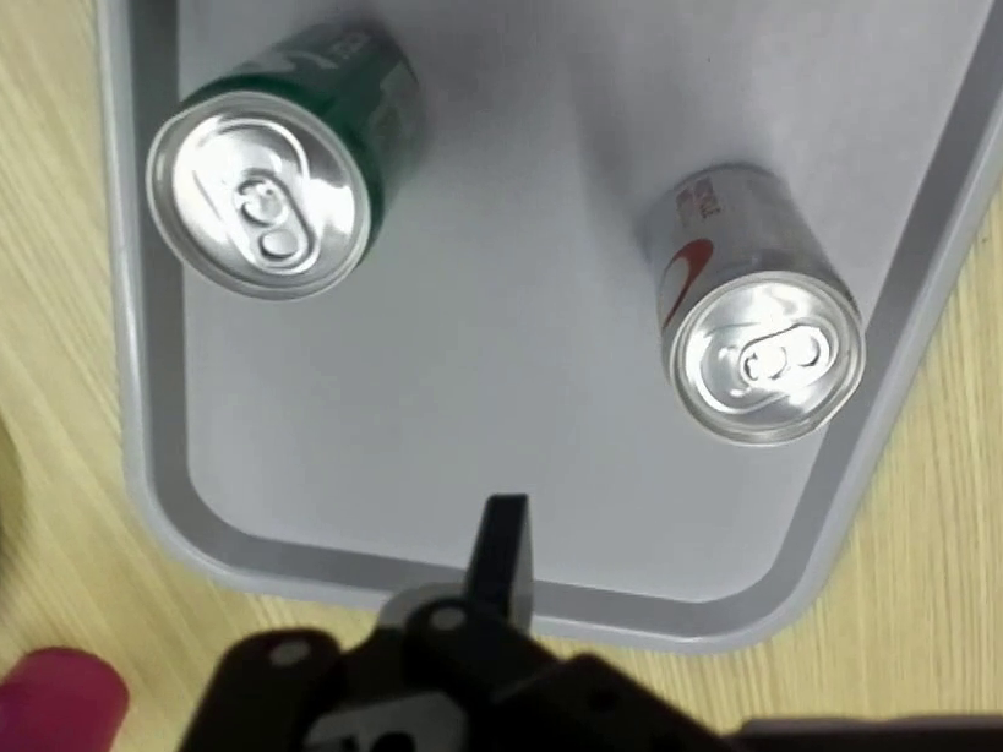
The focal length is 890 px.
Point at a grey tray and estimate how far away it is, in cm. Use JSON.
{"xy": [336, 414], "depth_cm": 37.5}
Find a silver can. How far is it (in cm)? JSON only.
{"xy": [761, 320], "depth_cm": 24.4}
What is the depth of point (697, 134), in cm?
31.9
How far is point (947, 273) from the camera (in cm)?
33.2
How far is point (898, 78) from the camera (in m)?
0.31
